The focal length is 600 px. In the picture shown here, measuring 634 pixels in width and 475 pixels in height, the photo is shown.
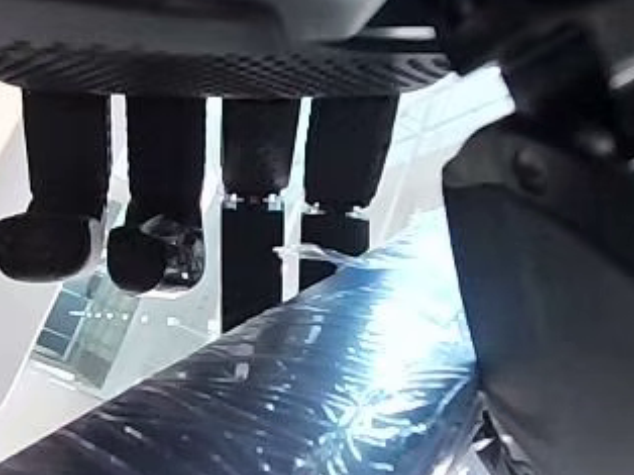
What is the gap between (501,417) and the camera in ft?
0.313

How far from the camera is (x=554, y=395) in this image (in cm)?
8.0

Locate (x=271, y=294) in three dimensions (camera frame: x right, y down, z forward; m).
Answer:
(-0.012, 0.014, 0.156)

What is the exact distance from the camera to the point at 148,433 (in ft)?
0.212

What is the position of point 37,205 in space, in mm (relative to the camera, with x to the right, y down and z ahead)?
(-64, -7, 131)

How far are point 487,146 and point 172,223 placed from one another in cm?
9.2

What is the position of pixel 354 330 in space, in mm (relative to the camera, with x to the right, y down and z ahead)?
(5, 15, 100)

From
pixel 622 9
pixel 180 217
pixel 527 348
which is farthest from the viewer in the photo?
pixel 180 217

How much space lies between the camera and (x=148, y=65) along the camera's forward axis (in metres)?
0.084

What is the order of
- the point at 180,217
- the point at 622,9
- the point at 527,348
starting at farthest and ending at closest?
the point at 180,217, the point at 527,348, the point at 622,9

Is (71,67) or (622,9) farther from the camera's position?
(71,67)

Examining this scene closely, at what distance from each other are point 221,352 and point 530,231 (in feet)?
0.145

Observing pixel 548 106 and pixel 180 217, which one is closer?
pixel 548 106

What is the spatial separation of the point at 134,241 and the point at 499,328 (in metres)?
0.086

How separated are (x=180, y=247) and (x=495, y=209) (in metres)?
0.088

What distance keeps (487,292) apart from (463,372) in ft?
0.067

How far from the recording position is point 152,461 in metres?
0.062

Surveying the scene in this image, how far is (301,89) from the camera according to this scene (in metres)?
0.095

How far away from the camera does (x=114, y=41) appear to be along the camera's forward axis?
6.0 centimetres

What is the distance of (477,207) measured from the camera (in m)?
0.072

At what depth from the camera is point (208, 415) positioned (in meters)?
0.069

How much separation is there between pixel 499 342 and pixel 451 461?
17 mm

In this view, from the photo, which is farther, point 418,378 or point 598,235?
point 418,378
